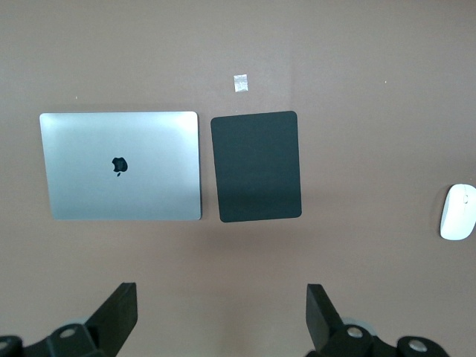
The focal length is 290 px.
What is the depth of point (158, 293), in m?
0.611
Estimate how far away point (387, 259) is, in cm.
58.5
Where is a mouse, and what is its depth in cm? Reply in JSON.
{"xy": [458, 217], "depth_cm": 54.7}
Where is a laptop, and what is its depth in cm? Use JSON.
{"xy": [116, 165], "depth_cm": 55.4}
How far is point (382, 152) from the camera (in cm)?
54.7
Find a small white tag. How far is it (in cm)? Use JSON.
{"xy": [242, 78], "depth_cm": 53.0}
